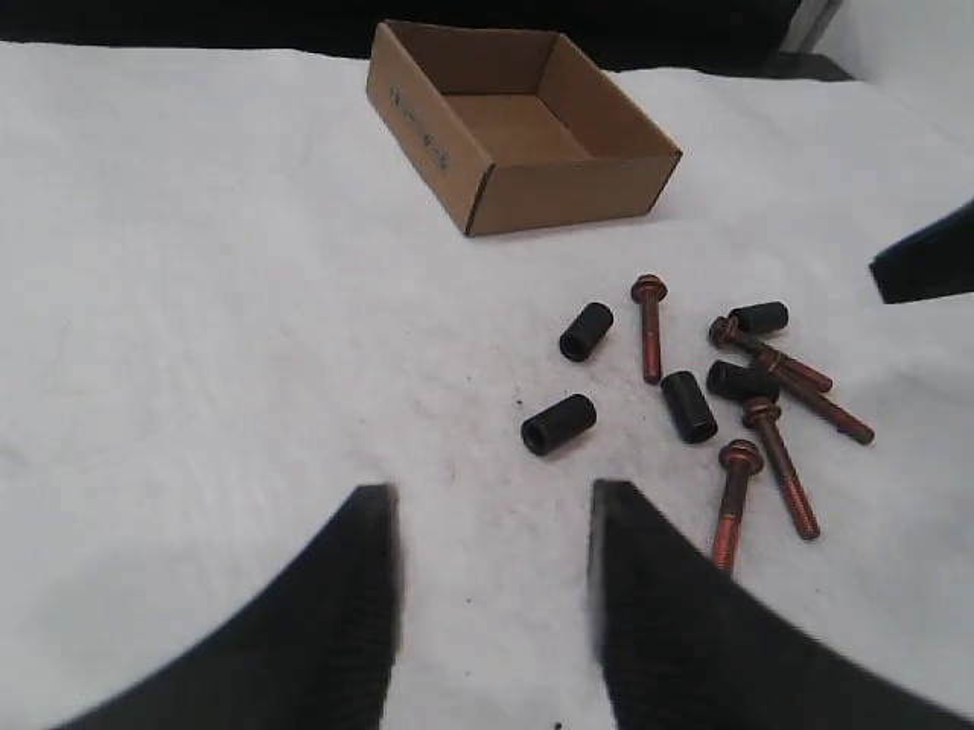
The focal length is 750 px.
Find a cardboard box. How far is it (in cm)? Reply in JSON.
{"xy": [512, 125], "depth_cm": 53.3}
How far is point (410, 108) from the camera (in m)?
0.461
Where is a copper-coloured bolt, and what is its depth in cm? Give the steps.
Pixel: (763, 411)
Opposite edges: (755, 398), (801, 535)
Span in pixels = √((801 − 755)² + (535 − 398)²) = 145 px
Real span ≈ 7.1 cm
Depth = focal length × real span ÷ span in pixels = 750 × 7.1 ÷ 145 = 36.7 cm
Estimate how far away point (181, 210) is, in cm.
38.3
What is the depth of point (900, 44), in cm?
75.6
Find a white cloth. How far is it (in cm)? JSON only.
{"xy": [254, 327], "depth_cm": 34.3}
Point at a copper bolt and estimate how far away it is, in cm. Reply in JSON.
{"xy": [741, 463], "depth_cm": 36.0}
